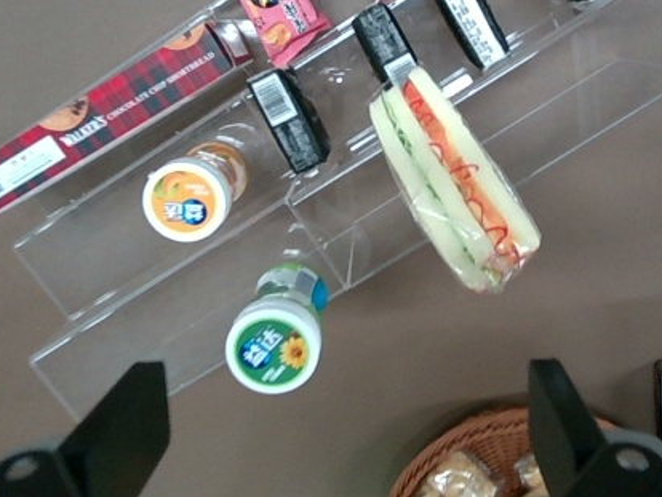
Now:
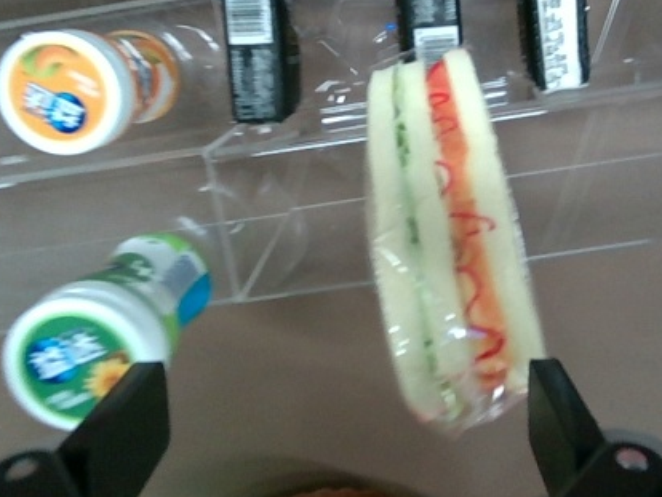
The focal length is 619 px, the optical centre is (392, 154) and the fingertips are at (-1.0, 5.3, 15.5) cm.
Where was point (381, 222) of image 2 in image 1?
[411, 194]
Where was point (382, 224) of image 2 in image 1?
[412, 194]
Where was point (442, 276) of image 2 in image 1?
[459, 209]
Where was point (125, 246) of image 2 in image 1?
[262, 280]
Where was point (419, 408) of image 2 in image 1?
[474, 286]
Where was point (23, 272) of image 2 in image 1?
[202, 327]
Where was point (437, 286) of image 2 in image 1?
[458, 216]
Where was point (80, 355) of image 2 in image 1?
[270, 344]
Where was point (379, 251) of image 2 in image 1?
[417, 210]
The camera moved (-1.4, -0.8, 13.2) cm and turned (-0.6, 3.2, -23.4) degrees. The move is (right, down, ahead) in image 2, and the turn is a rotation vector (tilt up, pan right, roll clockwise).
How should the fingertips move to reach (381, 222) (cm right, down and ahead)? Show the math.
Same point in image 1: (411, 194)
Lens distortion: small
Corrected for the turn = (411, 194) rotated by (0.6, -3.2, 23.4) degrees = (361, 185)
Parallax in y = 185 - 222 = -37 px
Pixels from centre = 185 - 154 = 31 px
Depth = (focal length * move down - pixels from centre * move ahead) / parallax = (619 * (-0.8) - 31 * 13.2) / (-37) = (-495.2 - 409.2) / (-37) = -904.4 / (-37) = 24.4 cm
Right of the camera = (x - centre x) * depth / focal length = (381 - 392) * 24.4 / 619 = -0.4 cm
Down from the camera = (y - centre y) * depth / focal length = (222 - 154) * 24.4 / 619 = 2.7 cm
Offset = (right, down, depth) - fingertips = (-0.4, 2.7, 24.4) - (-1.0, 5.3, 15.5) = (0.6, -2.6, 8.9) cm
Would the fingertips close on that exact spot? no
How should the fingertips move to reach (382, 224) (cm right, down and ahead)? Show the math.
Same point in image 1: (412, 194)
Lens distortion: small
Corrected for the turn = (412, 194) rotated by (0.6, -3.2, 23.4) degrees = (362, 185)
Parallax in y = 185 - 224 = -39 px
Pixels from centre = 185 - 154 = 31 px
Depth = (focal length * move down - pixels from centre * move ahead) / parallax = (619 * (-0.8) - 31 * 13.2) / (-39) = (-495.2 - 409.2) / (-39) = -904.4 / (-39) = 23.2 cm
Right of the camera = (x - centre x) * depth / focal length = (382 - 392) * 23.2 / 619 = -0.4 cm
Down from the camera = (y - centre y) * depth / focal length = (224 - 154) * 23.2 / 619 = 2.6 cm
Offset = (right, down, depth) - fingertips = (-0.4, 2.6, 23.2) - (-1.0, 5.3, 15.5) = (0.6, -2.7, 7.7) cm
Would the fingertips close on that exact spot? no
